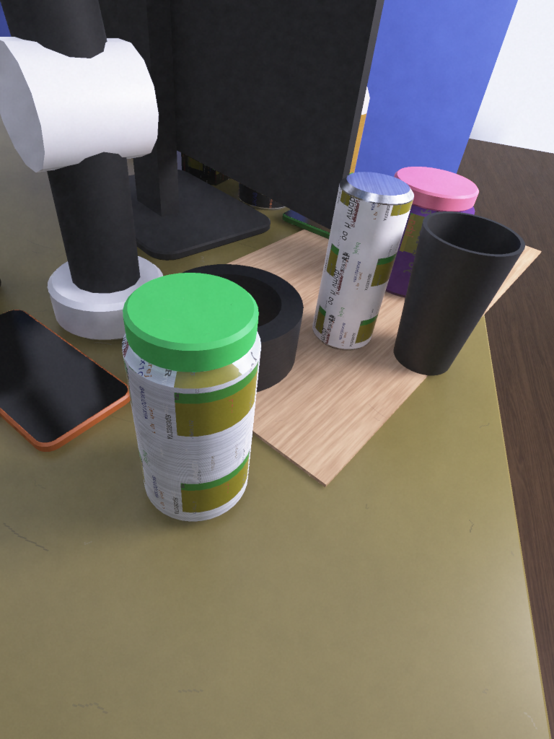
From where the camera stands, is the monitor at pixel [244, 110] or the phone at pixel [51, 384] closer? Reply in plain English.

In the comparison between the monitor at pixel [244, 110] and the phone at pixel [51, 384], the closer to the camera is the phone.

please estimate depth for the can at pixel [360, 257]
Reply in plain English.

The can at pixel [360, 257] has a depth from the camera of 32cm.

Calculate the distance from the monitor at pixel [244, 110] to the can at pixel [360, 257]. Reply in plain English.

From the monitor at pixel [244, 110] to the can at pixel [360, 257] it is 19cm.

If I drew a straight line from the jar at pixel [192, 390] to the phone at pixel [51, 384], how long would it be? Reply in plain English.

The distance from the jar at pixel [192, 390] to the phone at pixel [51, 384] is 18cm.

